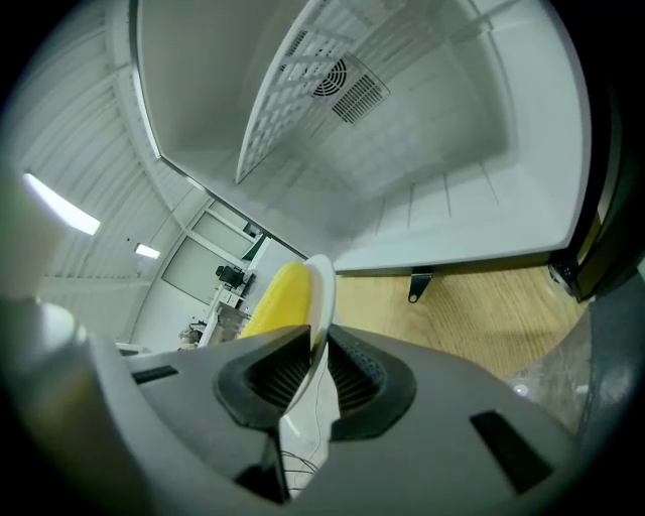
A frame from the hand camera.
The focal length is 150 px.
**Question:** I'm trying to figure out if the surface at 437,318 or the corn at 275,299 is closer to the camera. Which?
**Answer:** corn at 275,299

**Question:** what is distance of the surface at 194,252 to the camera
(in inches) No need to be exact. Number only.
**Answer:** 158

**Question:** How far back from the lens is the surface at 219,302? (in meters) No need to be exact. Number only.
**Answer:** 2.30

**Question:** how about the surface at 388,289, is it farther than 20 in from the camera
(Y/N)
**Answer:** N

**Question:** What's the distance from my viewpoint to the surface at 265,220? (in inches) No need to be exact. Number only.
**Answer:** 11

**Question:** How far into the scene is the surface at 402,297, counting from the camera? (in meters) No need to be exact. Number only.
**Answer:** 0.22

